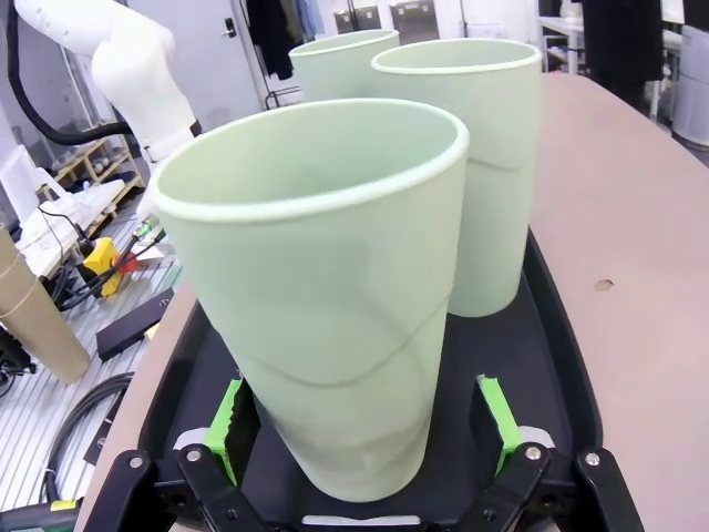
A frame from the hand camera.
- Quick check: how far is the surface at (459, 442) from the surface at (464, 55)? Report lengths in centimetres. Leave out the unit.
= 21.4
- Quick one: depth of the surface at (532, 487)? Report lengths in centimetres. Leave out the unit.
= 7.8
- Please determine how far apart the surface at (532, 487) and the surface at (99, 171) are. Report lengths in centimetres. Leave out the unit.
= 334.0
